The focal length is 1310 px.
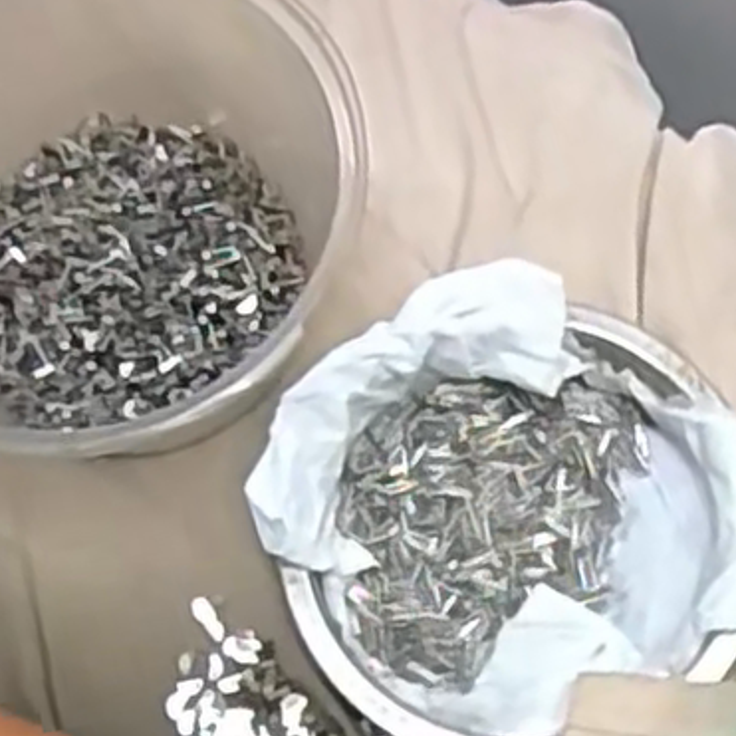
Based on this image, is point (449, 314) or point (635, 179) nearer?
point (449, 314)

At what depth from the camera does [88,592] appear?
360 millimetres

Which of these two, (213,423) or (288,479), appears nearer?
(288,479)

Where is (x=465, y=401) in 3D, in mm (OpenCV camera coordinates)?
(28, 10, 376)

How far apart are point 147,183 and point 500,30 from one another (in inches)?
5.06

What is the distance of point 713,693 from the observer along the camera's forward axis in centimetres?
31.4

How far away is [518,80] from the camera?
41.8 centimetres

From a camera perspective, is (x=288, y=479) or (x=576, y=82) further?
(x=576, y=82)

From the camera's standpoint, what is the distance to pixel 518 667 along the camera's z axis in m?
0.34

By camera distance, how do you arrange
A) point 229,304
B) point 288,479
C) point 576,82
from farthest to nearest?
point 576,82, point 229,304, point 288,479

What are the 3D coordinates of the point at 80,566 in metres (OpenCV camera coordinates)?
(-0.079, 0.055, 0.361)

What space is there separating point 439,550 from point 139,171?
0.472ft

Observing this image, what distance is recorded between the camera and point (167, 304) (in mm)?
376

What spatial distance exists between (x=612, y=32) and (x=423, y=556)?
0.19 metres

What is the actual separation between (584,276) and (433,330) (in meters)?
0.06

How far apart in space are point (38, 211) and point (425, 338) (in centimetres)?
12.2

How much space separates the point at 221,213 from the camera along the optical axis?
38.7cm

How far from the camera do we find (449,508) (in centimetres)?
36.6

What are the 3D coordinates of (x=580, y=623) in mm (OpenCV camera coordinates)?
(56, 68, 347)

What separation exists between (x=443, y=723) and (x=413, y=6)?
0.23 meters

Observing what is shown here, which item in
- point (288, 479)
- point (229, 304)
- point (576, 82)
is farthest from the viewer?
point (576, 82)

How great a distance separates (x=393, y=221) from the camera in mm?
400

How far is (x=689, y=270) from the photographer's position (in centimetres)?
38.4
